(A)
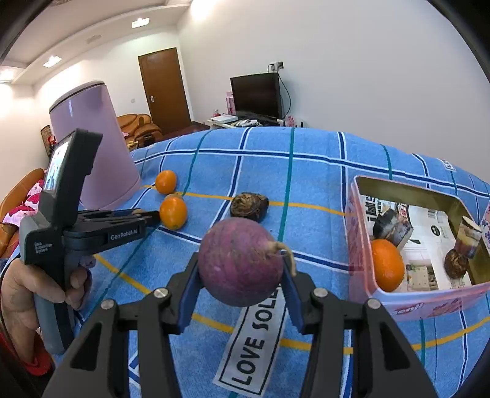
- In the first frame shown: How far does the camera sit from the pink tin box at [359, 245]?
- 13.2 cm
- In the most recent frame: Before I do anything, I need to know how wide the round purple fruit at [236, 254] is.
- 4.8 cm
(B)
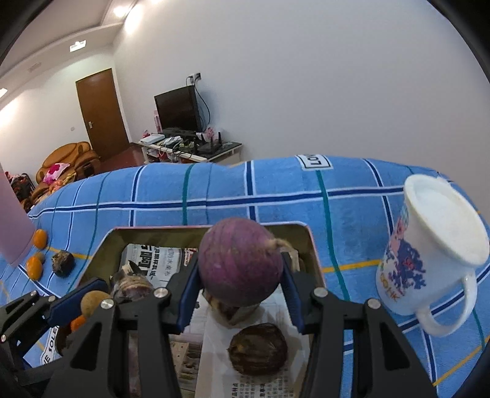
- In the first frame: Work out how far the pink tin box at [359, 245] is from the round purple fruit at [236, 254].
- 11.1 cm
